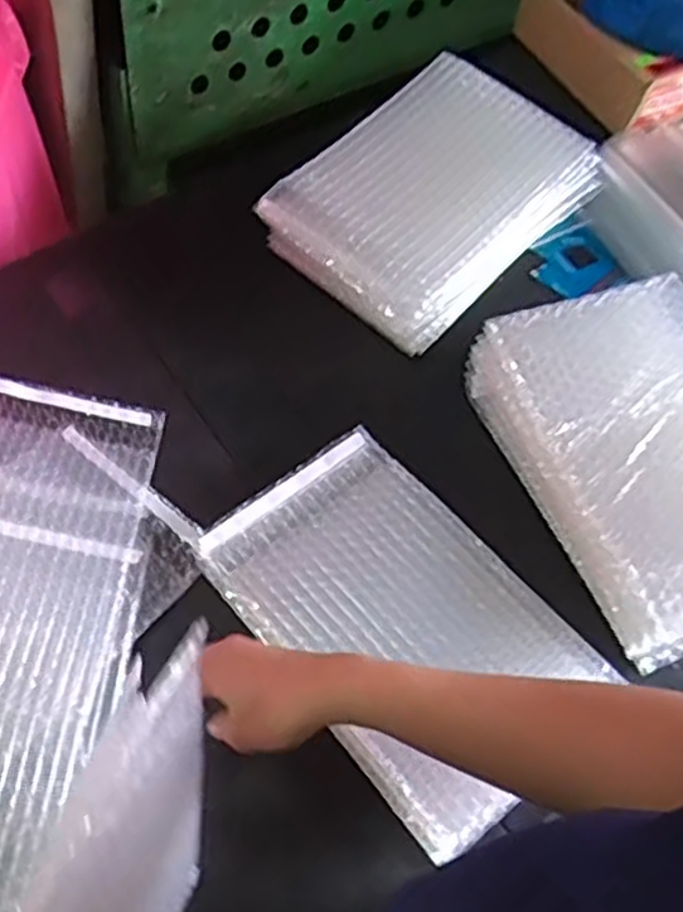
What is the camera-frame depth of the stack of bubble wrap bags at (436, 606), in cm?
66.3
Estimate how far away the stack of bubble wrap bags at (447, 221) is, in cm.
81.8
